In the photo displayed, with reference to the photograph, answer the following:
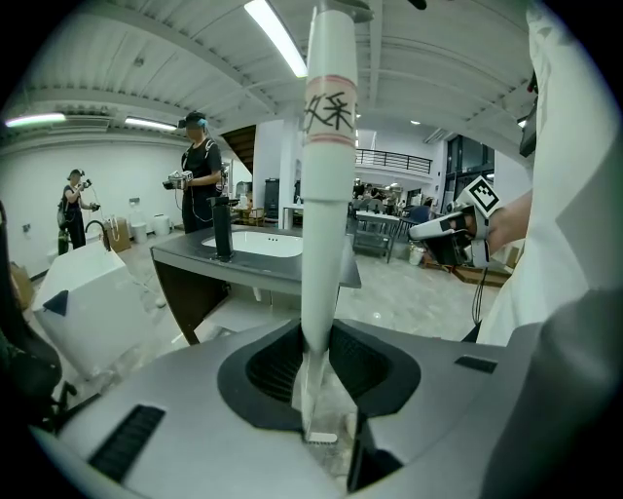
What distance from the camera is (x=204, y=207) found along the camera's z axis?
1.138 m

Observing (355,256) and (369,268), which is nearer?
(369,268)

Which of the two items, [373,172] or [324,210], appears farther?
[373,172]

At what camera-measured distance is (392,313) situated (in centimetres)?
124.2

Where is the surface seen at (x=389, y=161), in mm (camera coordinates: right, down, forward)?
(3805, -4303, 6186)

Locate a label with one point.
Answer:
(329, 109)

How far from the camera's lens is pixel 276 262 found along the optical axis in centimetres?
41.3

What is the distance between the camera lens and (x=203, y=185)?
1.071 meters

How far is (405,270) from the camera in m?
2.127

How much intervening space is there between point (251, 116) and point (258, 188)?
162.9cm

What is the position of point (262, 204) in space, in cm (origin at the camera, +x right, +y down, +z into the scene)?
(-118.7, -103.9, 329.3)

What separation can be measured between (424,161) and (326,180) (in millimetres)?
9067

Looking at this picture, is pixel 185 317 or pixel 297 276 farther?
pixel 185 317

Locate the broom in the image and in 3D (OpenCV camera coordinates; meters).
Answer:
[326, 194], at (0.006, -0.024, 0.064)

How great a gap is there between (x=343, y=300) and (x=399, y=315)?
0.568 m

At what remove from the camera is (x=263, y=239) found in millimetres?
756

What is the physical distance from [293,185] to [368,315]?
2596mm

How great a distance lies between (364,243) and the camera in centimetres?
269.7

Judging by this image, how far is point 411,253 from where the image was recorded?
94.39 inches
